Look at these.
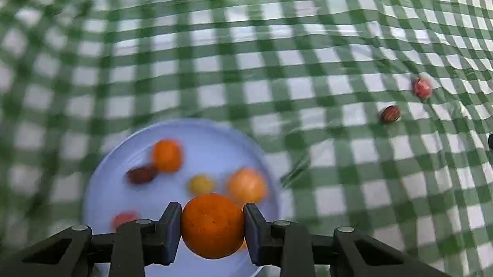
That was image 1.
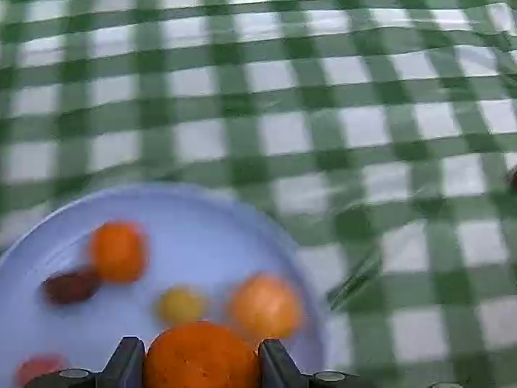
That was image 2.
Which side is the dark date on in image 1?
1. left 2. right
1
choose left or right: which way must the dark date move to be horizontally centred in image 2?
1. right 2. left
1
